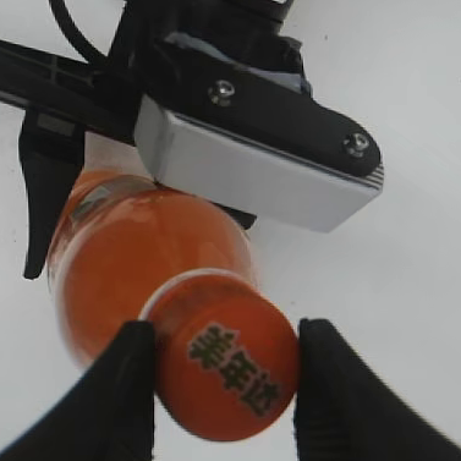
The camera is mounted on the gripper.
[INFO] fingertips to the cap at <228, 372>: 13 millimeters.
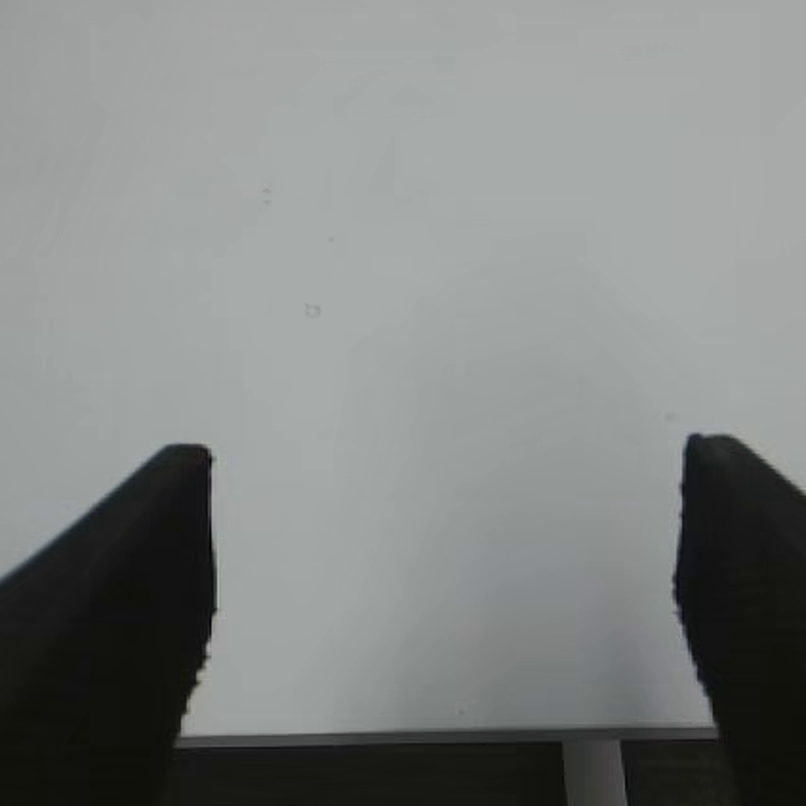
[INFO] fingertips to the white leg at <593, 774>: 285 millimeters.
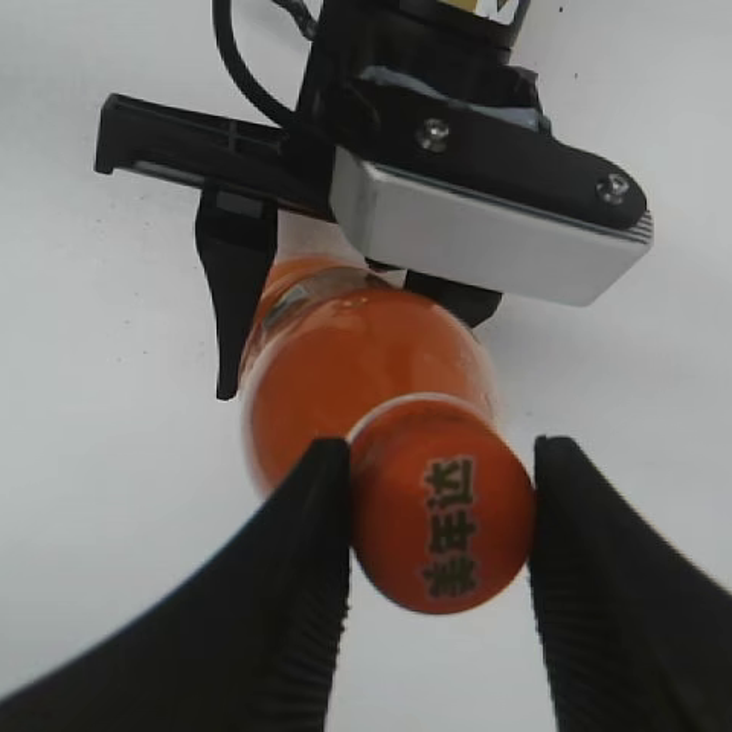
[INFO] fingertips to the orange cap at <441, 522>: 13 millimeters.
